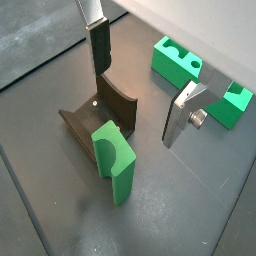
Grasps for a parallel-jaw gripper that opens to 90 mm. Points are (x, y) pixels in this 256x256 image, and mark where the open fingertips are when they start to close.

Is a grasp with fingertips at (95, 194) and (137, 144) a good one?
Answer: Yes

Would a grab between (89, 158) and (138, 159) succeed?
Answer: Yes

